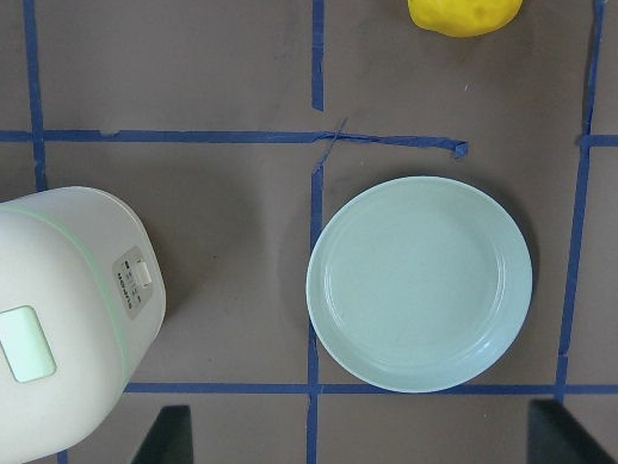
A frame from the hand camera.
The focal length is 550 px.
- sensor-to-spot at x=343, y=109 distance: 0.476 m
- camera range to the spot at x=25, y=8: 0.461 m
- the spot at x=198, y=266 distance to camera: 0.509 m
